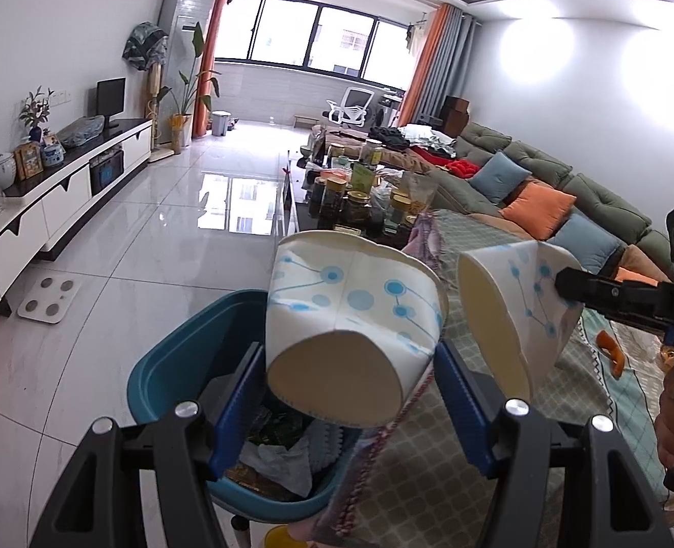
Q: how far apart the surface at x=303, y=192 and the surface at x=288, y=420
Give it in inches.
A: Close to 42.7 in.
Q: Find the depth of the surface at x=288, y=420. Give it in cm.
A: Around 34.3 cm.
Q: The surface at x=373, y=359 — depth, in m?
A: The camera is 0.095 m from the surface at x=373, y=359.
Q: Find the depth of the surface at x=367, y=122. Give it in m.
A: The depth is 3.927 m.
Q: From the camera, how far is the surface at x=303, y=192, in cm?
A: It's roughly 129.4 cm from the lens.
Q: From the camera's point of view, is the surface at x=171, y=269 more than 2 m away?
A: Nope.
